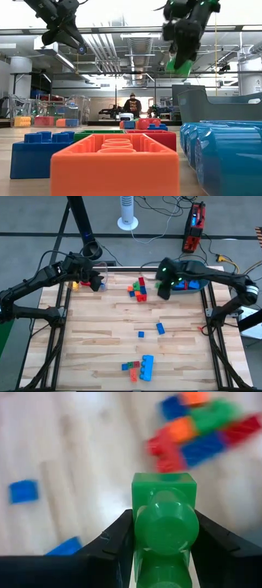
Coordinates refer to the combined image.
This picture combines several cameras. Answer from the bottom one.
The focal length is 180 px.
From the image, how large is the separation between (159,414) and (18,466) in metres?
0.24

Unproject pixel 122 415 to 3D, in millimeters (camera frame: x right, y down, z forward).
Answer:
(-12, -119, 283)

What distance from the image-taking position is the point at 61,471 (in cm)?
29.3

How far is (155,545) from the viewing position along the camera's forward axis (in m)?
0.07

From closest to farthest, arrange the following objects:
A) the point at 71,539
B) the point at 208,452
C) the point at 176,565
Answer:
1. the point at 176,565
2. the point at 208,452
3. the point at 71,539

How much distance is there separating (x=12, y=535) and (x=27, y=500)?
64 millimetres

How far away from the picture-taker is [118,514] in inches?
10.86

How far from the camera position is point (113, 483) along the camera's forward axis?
0.28 metres

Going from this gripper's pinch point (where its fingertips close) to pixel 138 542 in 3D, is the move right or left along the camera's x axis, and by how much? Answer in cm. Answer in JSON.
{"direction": "left", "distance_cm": 1.7}

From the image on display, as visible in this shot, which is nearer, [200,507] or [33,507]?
[200,507]

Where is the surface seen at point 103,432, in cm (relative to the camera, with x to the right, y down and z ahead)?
(-4.2, -9.2, 28.6)

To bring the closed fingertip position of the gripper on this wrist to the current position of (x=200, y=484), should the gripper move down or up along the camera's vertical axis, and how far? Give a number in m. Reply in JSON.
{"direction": "up", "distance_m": 0.026}

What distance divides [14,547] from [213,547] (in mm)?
323

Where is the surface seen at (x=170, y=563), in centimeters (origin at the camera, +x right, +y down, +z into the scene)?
(1.8, 3.3, 7.7)

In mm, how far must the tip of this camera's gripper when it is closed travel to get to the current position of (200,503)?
172

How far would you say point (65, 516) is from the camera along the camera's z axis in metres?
0.29

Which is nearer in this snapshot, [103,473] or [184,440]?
[184,440]

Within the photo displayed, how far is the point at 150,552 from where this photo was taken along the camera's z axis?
3.25 inches

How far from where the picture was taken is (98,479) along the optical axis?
283 mm

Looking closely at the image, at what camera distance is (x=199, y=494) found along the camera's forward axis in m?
0.26

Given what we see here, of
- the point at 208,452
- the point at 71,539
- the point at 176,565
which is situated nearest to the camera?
the point at 176,565

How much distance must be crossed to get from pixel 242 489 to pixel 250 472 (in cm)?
2.8

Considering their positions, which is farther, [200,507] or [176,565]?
[200,507]

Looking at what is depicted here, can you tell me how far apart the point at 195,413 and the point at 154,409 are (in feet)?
0.22

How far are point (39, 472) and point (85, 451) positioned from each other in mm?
83

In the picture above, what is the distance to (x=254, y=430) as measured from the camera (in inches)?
9.07

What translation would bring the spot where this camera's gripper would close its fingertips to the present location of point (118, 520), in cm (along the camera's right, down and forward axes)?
(-2.7, -0.3, -1.9)
